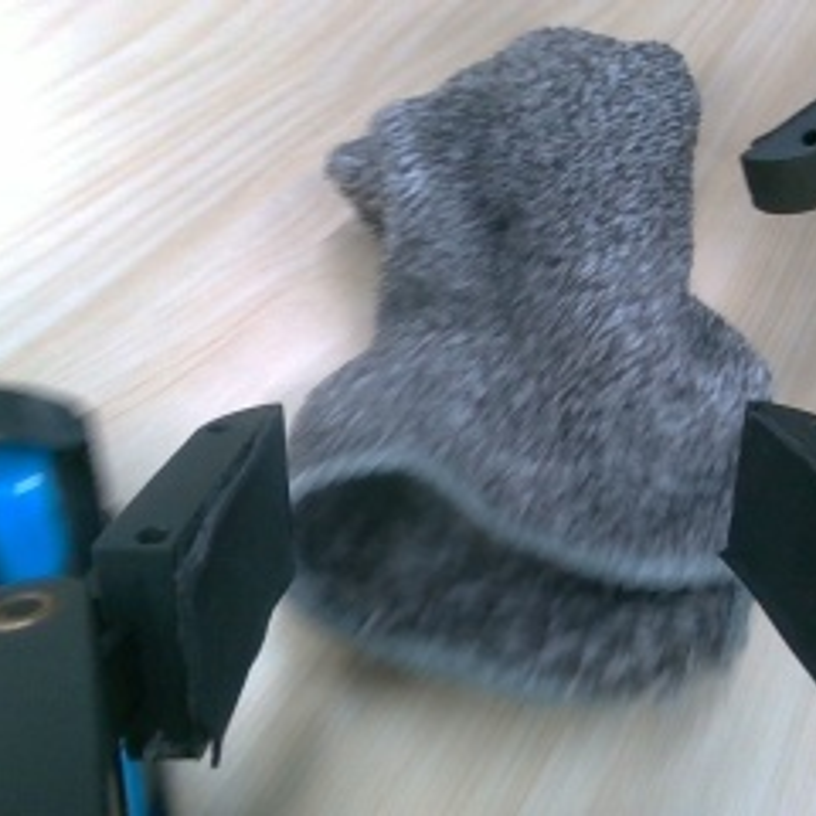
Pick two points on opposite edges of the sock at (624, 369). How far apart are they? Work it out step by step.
Actual span ≈ 8.1 cm
Opposite edges: (371, 345), (770, 383)
Apparent span = √((770 - 371)² + (383 - 345)²) = 401 px
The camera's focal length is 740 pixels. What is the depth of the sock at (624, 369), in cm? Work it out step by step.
Distance from the camera = focal length · actual span / apparent span = 740 · 8.1 / 401 = 14.9 cm
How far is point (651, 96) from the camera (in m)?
0.16
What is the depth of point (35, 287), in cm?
17.4
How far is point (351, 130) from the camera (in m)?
0.22
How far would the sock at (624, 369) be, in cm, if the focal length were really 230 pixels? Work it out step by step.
Distance from the camera = focal length · actual span / apparent span = 230 · 8.1 / 401 = 4.6 cm
